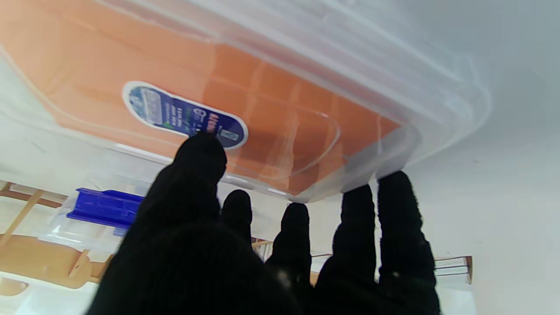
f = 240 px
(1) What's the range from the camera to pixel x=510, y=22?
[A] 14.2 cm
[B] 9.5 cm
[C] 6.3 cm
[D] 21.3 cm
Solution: [C]
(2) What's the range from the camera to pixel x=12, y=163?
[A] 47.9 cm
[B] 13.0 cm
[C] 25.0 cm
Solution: [C]
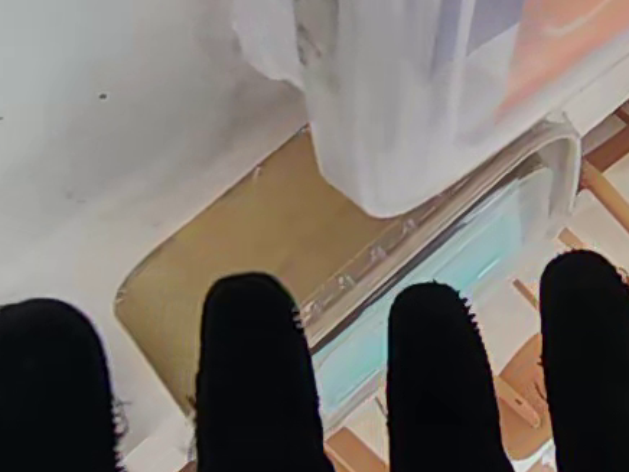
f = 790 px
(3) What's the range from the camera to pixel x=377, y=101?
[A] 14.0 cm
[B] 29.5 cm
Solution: [A]
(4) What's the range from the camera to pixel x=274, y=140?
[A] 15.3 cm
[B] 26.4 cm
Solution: [B]
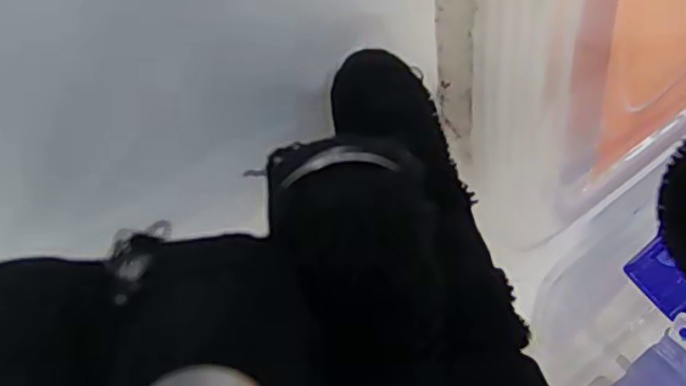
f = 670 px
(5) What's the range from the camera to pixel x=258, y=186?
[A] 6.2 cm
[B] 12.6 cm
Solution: [B]
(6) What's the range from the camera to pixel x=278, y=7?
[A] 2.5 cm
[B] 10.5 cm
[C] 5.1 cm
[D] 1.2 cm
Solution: [B]
